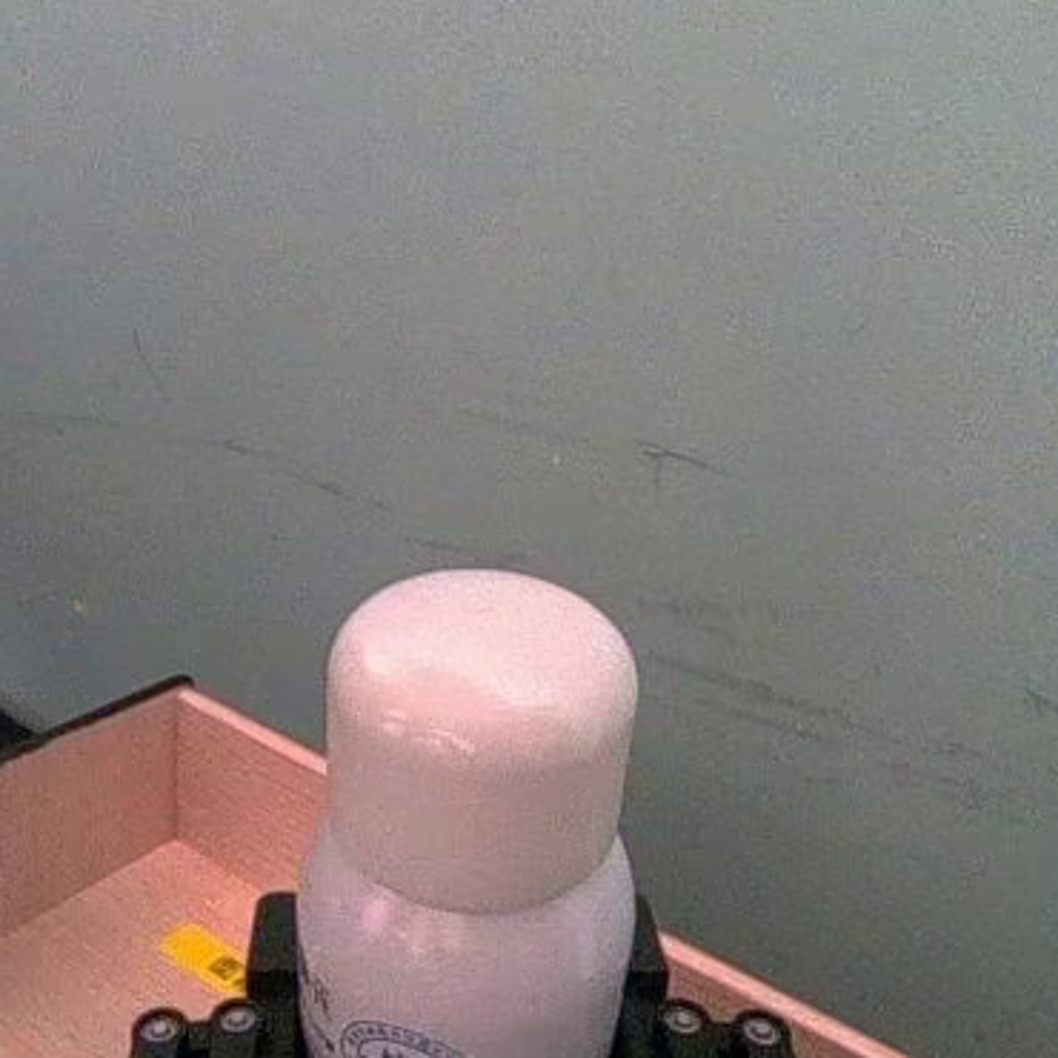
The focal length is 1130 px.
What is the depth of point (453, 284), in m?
0.34
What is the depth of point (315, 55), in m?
0.35
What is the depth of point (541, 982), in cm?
12.4
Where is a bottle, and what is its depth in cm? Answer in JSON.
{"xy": [467, 893], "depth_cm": 12.0}
